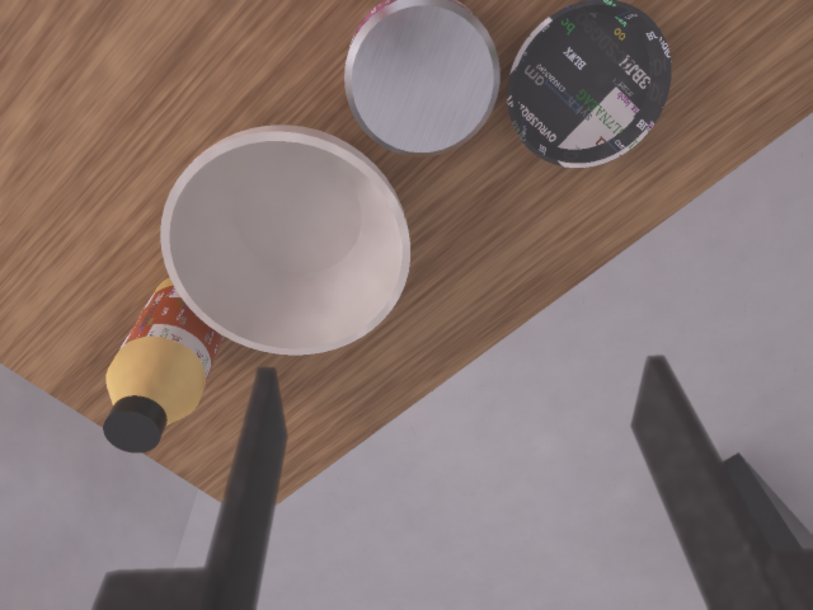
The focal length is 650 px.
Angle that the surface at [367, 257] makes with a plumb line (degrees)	40
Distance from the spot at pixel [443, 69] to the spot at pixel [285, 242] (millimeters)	156
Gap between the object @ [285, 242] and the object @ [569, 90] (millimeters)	81
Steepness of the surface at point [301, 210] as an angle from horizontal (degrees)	0
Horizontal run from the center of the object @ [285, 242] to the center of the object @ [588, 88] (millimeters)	195
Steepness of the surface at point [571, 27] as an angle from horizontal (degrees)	0
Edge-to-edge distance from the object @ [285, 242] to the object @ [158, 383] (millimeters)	8
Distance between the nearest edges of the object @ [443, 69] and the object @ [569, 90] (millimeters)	8
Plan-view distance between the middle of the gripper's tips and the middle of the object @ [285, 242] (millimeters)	113
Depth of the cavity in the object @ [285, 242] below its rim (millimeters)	54
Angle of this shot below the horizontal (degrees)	59
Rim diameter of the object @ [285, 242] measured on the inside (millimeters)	133
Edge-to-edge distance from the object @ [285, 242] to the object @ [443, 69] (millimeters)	10
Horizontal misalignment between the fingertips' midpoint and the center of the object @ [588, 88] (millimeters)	104
